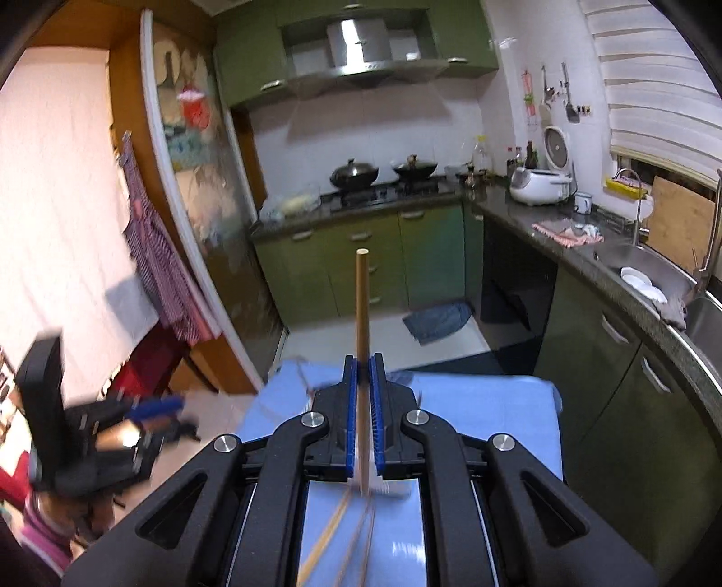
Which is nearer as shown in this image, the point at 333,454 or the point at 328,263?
the point at 333,454

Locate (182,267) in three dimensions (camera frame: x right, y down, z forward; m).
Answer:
(-0.765, -0.130, 1.033)

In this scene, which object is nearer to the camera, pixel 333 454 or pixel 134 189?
pixel 333 454

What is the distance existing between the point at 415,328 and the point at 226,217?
133.2cm

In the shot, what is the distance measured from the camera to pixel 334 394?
0.313 ft

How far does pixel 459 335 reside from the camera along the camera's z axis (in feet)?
5.42

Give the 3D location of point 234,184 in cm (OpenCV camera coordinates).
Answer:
(-75.3, -68.9, 146.5)

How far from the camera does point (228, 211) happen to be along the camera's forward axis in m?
1.37

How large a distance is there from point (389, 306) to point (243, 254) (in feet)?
3.28

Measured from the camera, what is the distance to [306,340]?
188.9 cm

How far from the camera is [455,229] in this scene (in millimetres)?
1571

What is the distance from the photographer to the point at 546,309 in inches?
33.03

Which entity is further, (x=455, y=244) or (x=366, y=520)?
(x=455, y=244)

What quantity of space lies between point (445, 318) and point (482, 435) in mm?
1455

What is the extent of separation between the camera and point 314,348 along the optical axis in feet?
5.90

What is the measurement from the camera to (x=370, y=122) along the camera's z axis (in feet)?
5.56

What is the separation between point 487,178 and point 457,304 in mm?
946

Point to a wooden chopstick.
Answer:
[362,307]
